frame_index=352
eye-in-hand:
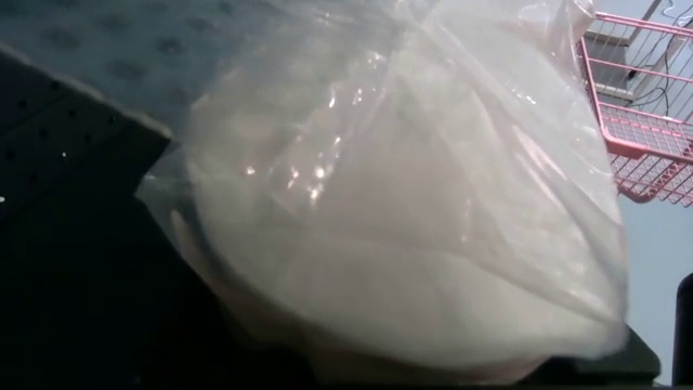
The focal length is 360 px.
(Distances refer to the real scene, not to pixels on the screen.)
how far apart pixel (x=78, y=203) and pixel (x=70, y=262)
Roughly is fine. 5 cm.
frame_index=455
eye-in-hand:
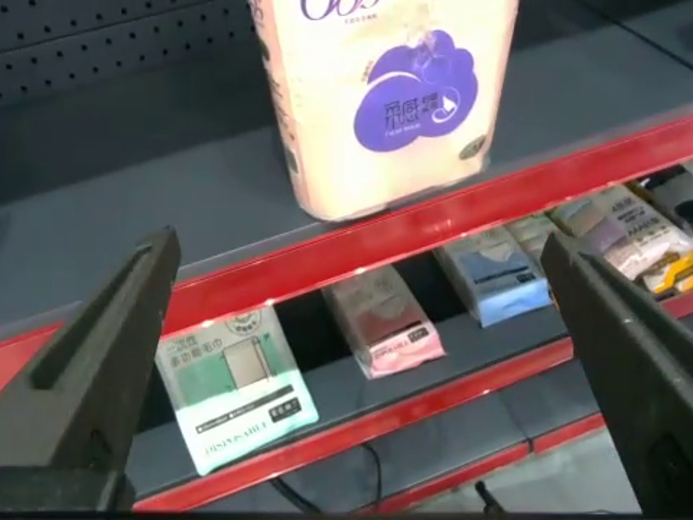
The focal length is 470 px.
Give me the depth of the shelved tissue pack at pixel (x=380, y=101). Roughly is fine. 27 cm.
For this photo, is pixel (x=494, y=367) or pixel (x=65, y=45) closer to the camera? Pixel (x=65, y=45).
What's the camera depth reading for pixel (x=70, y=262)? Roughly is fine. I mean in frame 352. 24 cm.
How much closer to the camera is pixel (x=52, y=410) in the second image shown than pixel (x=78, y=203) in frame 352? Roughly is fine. 19 cm.
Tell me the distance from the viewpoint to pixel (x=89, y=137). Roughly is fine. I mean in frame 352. 29 cm.
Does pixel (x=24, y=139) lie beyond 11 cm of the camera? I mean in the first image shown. Yes.
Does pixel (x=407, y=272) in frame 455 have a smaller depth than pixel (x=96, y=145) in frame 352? No.
